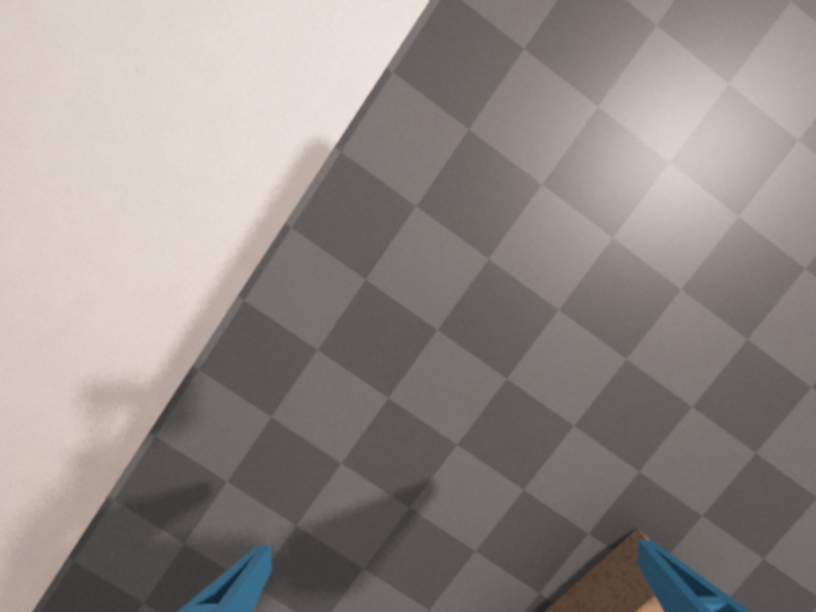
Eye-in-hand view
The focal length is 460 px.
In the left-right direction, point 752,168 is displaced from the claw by 5.8 inches to the right.
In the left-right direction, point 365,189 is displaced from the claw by 1.6 inches to the left.
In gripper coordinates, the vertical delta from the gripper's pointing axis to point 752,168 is 5.0 inches up.
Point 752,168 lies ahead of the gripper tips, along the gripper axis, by 4.2 inches.
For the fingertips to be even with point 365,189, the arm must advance 4.3 inches.
